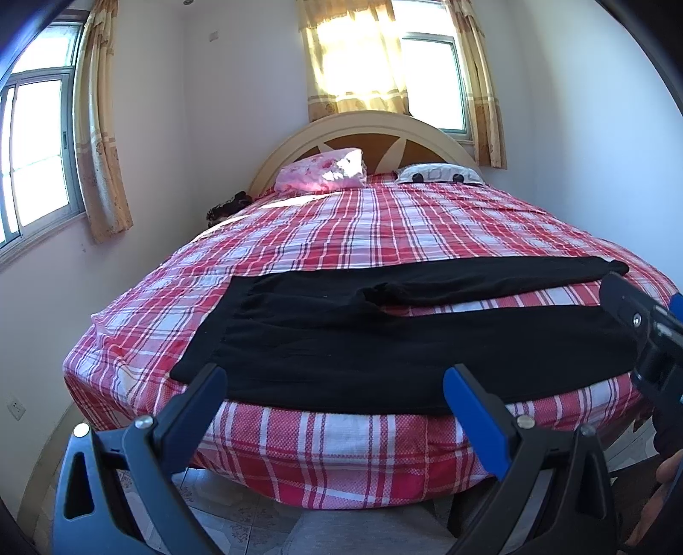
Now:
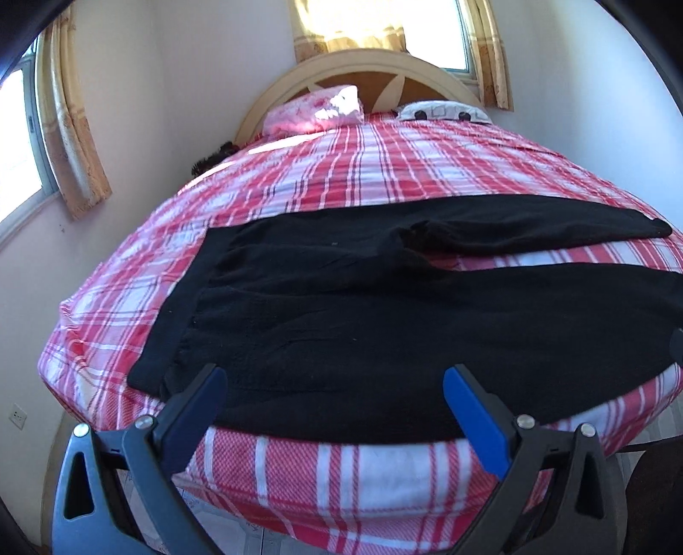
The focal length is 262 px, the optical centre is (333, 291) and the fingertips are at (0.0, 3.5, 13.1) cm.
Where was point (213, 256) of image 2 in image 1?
[236, 298]
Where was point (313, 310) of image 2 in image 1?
[305, 337]
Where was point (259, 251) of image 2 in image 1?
[271, 298]
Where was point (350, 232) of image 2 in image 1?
[336, 289]
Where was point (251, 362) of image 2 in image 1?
[263, 365]
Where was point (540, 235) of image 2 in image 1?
[474, 289]
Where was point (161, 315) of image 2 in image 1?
[198, 334]
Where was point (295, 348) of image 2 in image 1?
[291, 359]
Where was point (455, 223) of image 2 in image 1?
[408, 284]
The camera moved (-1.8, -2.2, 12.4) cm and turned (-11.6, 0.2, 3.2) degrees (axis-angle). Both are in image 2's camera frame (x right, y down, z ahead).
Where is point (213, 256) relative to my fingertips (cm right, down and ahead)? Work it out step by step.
In image 1: (236, 298)
Lens distortion: too large to triangulate
Estimated depth ≈ 29.6 cm
Right of the camera ≈ -14.7 cm
Down from the camera ≈ -4.3 cm
From the fingertips = (right, down, depth) - fingertips = (-14.7, -4.3, 29.6) - (0.0, 3.5, 13.1) = (-14.7, -7.8, 16.5) cm
Between the fingers? no
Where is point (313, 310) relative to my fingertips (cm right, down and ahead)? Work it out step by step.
In image 1: (305, 337)
Lens distortion: small
Without the rotation = (305, 337) rotated by (11.6, -0.2, -3.2) degrees = (306, 285)
Shift in y = 285 - 310 = -25 px
Pixels from centre = 285 - 291 = -6 px
Depth = (focal length × move down - pixels from centre × move ahead) / shift = (262 × (-2.2) - (-6) × 12.4) / (-25) = (-576.4 - (-74.4)) / (-25) = -502 / (-25) = 20.1 cm
Right of the camera = (x - centre x) × depth / focal length = (313 - 333) × 20.1 / 262 = -1.5 cm
Down from the camera = (y - centre y) × depth / focal length = (310 - 291) × 20.1 / 262 = 1.5 cm
From the fingertips = (right, down, depth) - fingertips = (-1.5, 1.5, 20.1) - (0.0, 3.5, 13.1) = (-1.5, -2.0, 7.0) cm
Between the fingers? no
